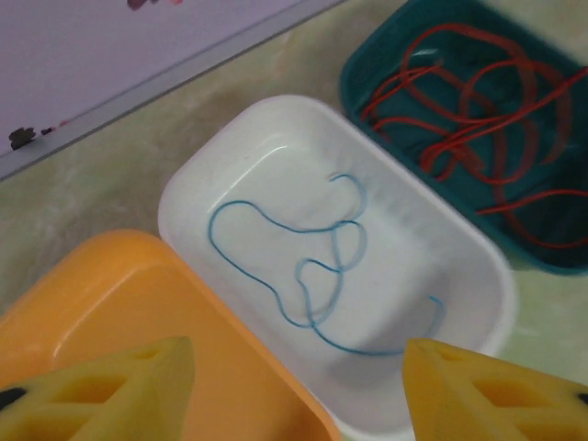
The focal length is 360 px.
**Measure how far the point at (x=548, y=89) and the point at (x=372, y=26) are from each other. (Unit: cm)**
17.8 cm.

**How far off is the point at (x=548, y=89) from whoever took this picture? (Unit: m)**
0.310 m.

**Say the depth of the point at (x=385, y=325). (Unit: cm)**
29.9 cm.

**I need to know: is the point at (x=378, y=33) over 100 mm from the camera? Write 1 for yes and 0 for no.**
1

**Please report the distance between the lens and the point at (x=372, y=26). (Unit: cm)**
37.8 cm.

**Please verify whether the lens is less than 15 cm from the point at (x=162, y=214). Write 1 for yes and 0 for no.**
0

